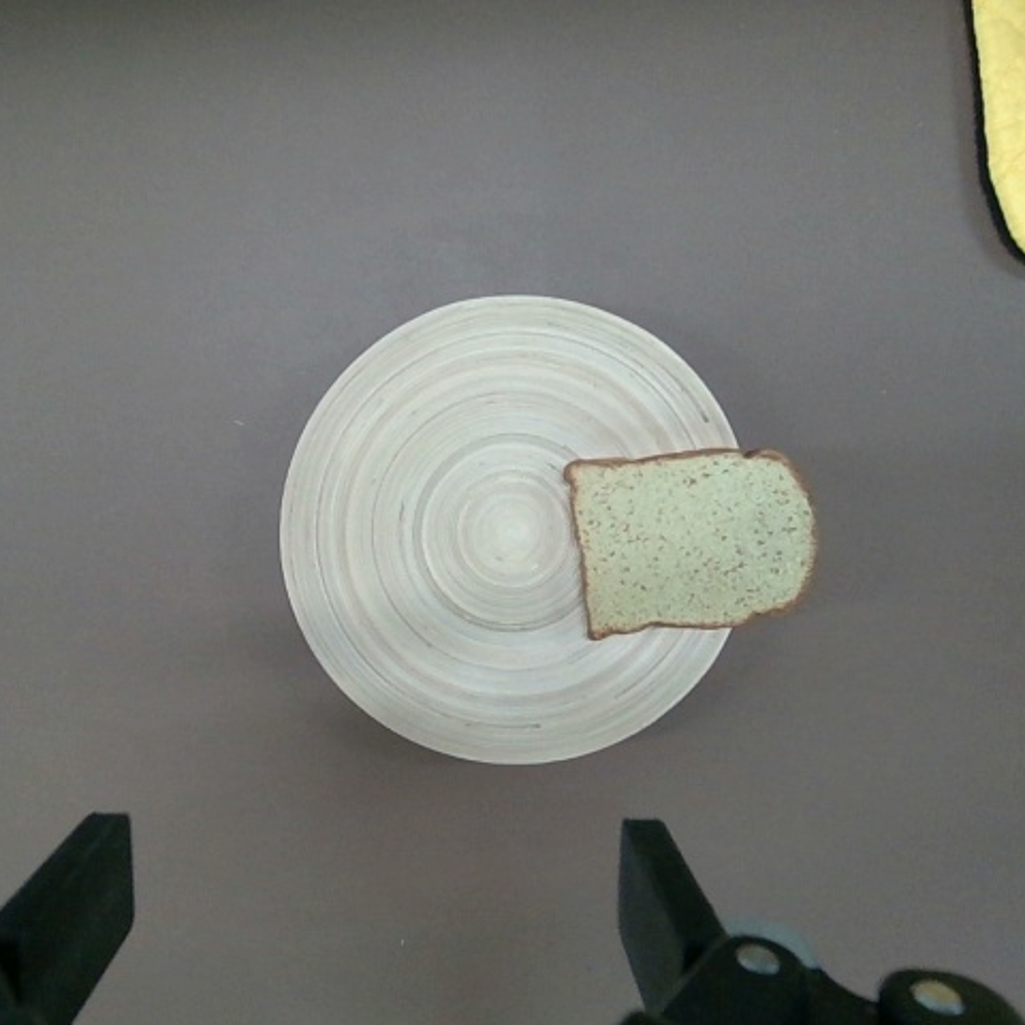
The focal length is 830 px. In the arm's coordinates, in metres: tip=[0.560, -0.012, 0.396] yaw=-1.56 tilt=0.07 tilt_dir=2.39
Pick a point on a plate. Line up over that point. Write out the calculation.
Plate: at (447, 534)
Going straight down, the gripper lands at: (444, 534)
Offset right in the picture ≈ 0.002 m
Offset up in the picture ≈ 0.000 m
Picture right, in the arm's axes = (cos(yaw), sin(yaw)) = (cos(-1.56), sin(-1.56)) = (0.011, -1.000)
Picture up, in the arm's axes = (-sin(yaw), cos(yaw)) = (1.000, 0.011)
Move = offset right × picture right + offset up × picture up = 0.002 × (0.011, -1.000) + 0.000 × (1.000, 0.011) = (0.000, -0.002) m
Target = tip + move = (0.560, -0.012) + (0.000, -0.002) = (0.560, -0.014) m
Length of the move = √(0.000² + (-0.002)²) = 0.002 m
Lined up before the move (within 0.02 m)? 0.002 < 0.02, so yes
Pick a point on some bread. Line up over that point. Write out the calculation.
Bread: at (692, 541)
Going straight down, the gripper lands at: (444, 534)
Offset right in the picture ≈ 0.152 m
Offset up in the picture ≈ 0.000 m
Picture right, in the arm's axes = (cos(yaw), sin(yaw)) = (cos(-1.56), sin(-1.56)) = (0.011, -1.000)
Picture up, in the arm's axes = (-sin(yaw), cos(yaw)) = (1.000, 0.011)
Move = offset right × picture right + offset up × picture up = 0.152 × (0.011, -1.000) + 0.000 × (1.000, 0.011) = (0.002, -0.152) m
Target = tip + move = (0.560, -0.012) + (0.002, -0.152) = (0.562, -0.164) m
Length of the move = √(0.002² + (-0.152)²) = 0.152 m
Lined up before the move (within 0.02 m)? 0.152 ≥ 0.02, so no
